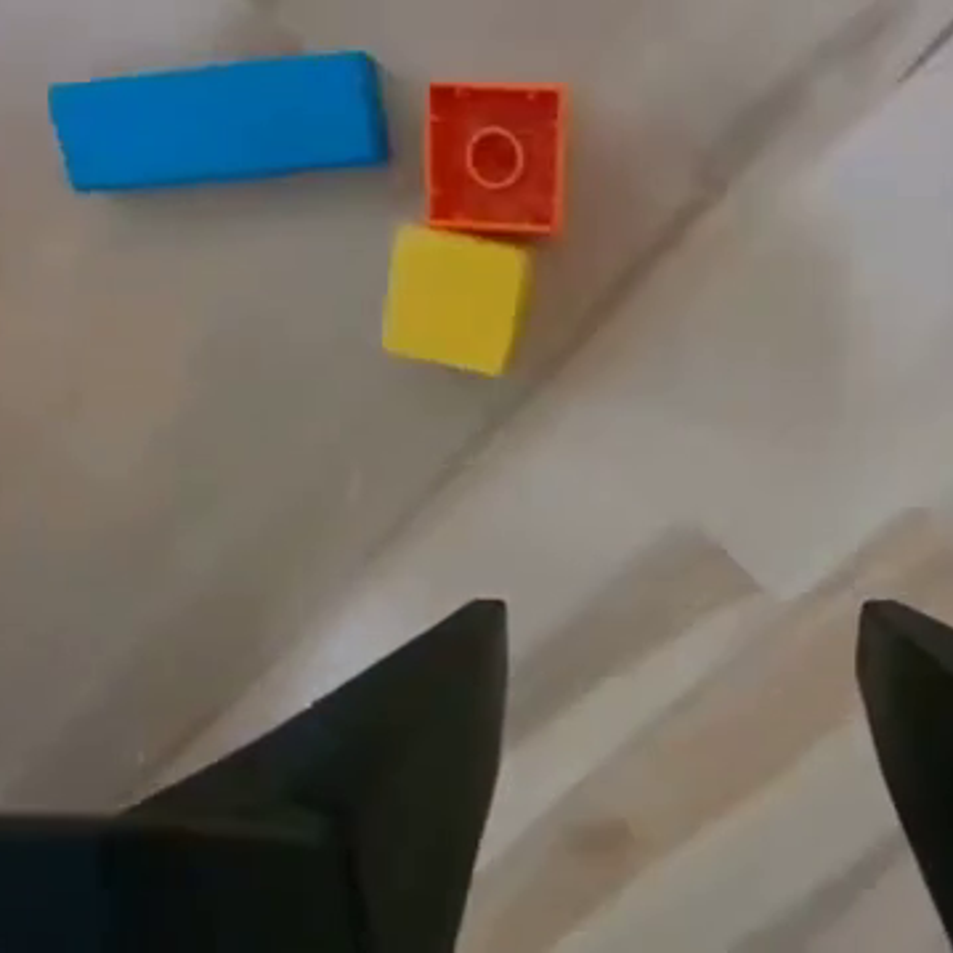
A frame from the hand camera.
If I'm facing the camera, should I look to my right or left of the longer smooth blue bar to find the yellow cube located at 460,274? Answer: Left.
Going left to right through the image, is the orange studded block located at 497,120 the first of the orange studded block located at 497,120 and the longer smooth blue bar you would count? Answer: No.
